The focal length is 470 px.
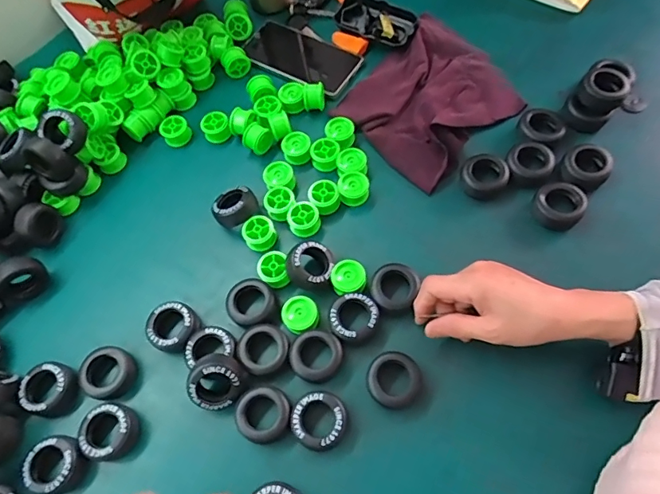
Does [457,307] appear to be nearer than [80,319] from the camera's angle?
Yes

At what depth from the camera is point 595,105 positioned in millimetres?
506

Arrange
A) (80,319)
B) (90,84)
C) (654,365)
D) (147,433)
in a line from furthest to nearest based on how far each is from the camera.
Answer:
(90,84), (80,319), (147,433), (654,365)

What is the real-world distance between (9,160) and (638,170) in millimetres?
678

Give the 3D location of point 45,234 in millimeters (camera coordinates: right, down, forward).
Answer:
(-316, -14, 516)

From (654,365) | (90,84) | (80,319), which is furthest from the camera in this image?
(90,84)

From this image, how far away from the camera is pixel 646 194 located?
1.575 feet

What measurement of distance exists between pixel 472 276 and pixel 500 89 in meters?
0.278

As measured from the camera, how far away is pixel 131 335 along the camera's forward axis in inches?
18.91

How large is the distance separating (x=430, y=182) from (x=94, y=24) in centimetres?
45.4

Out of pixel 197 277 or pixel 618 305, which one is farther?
pixel 197 277

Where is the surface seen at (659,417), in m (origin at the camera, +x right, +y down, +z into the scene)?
(0.198, 0.102, 0.279)

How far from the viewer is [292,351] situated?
437mm

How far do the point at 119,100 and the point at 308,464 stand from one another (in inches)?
18.38

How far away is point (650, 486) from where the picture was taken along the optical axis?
10.05 inches

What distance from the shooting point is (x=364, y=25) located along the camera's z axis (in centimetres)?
60.6

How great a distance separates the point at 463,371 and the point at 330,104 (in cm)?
35.6

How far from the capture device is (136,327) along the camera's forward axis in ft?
1.582

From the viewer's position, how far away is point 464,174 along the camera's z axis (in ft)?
1.655

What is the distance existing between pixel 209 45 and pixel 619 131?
505 millimetres

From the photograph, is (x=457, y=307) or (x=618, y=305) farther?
(x=457, y=307)

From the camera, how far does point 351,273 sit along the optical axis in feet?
1.548

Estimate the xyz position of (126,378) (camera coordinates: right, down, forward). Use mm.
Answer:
(-195, 126, 446)
